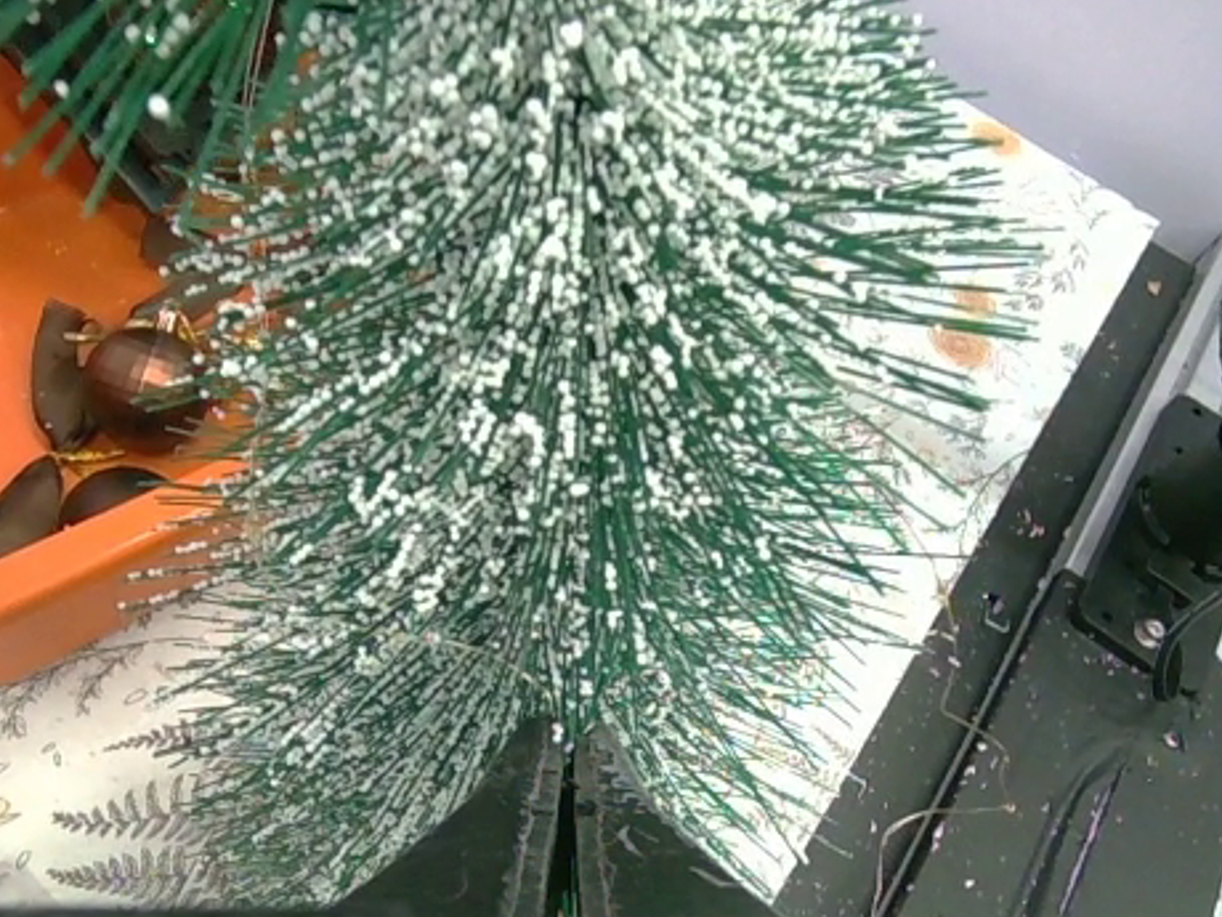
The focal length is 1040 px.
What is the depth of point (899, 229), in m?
0.120
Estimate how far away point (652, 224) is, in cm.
11.2
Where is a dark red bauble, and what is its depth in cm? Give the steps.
Pixel: (139, 394)
Opposite edges: (139, 327), (150, 454)
Size in the image = sqrt((150 - 139)^2 + (454 - 327)^2) = 127 px
True size ≈ 5.0 cm
Distance from the camera = focal length * true size / size in the image = 1040 * 5.0 / 127 = 40.9 cm
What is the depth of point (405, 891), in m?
0.085
